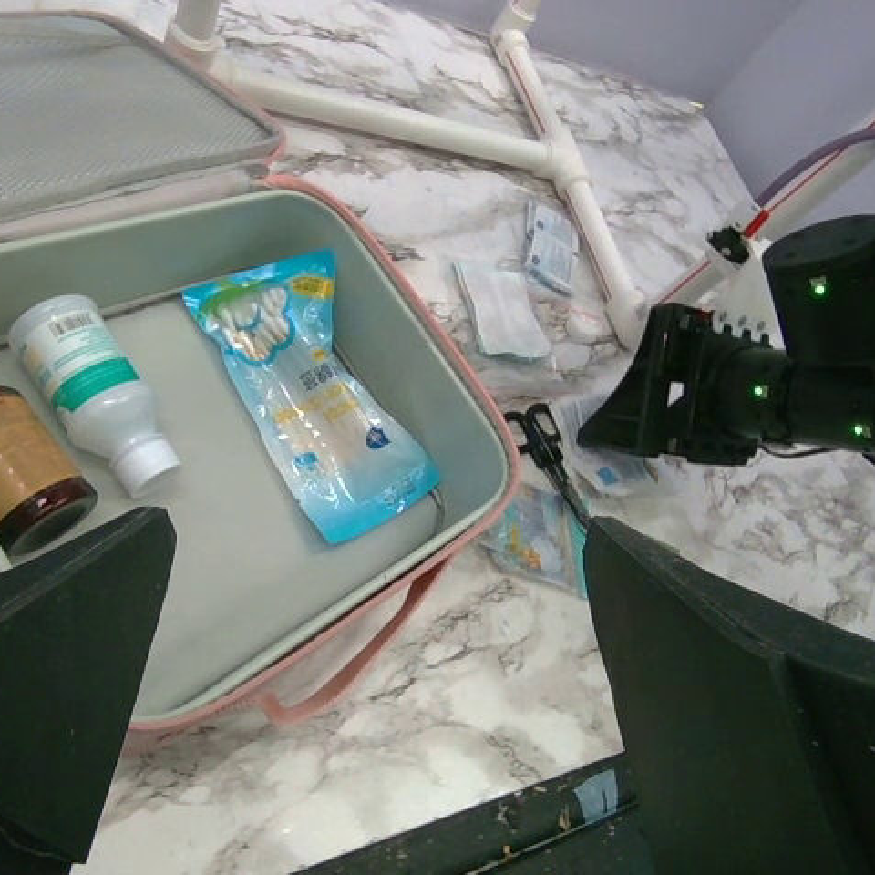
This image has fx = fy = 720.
**Question:** Using top-left origin pixel coordinates, which of the brown bottle located at <33, 493> or the white bottle located at <61, 338> has the maximum vertical coordinate?
**Answer:** The brown bottle

**Question:** Which way would a fan aimed from the blue packet located at <352, 469> at the white bottle located at <61, 338> push the air, right or left as seen by the camera?
**Answer:** Left

**Question:** If this photo were rotated a quarter turn clockwise, would the blue packet located at <352, 469> end up below or above the white bottle located at <61, 338>?
**Answer:** Below

